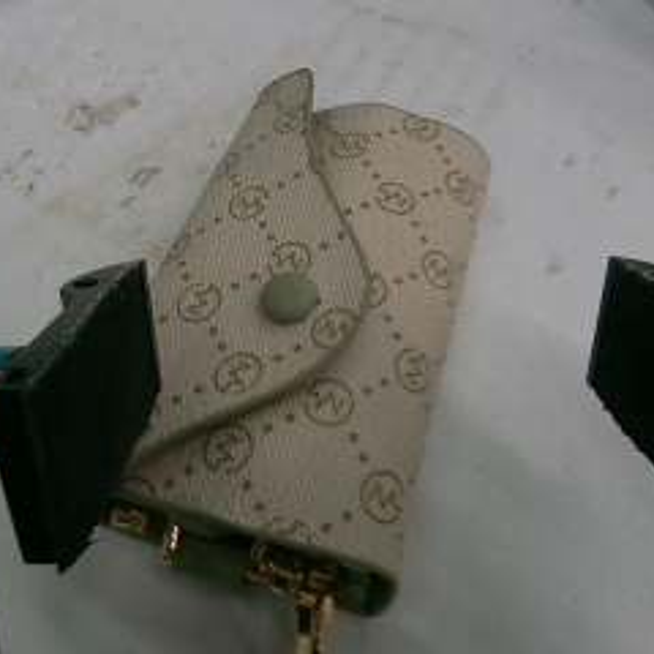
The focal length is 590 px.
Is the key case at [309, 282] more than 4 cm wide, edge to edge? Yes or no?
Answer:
yes
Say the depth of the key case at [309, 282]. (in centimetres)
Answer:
10.4
